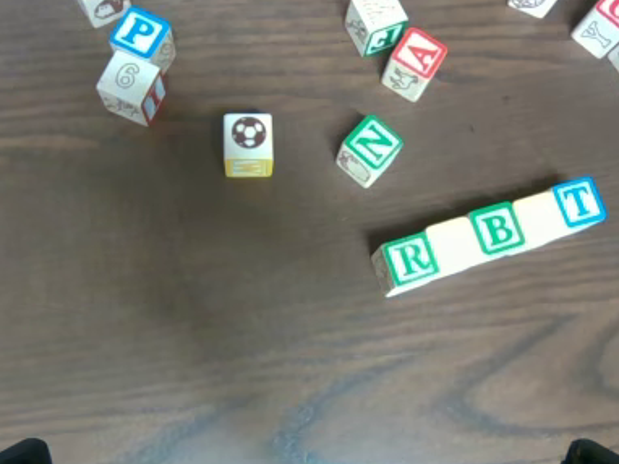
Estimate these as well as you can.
Suppose the wrist-camera picture is spun 180 degrees. Of the ball block at (130, 86) or the green-faced cube at (404, 262), which ends up closer to the image's top? Answer: the green-faced cube
Starting a slow upward pan at the bottom of the picture, which would a viewer see before the other: the ball block at (130, 86) or the green-faced cube at (404, 262)? Answer: the green-faced cube
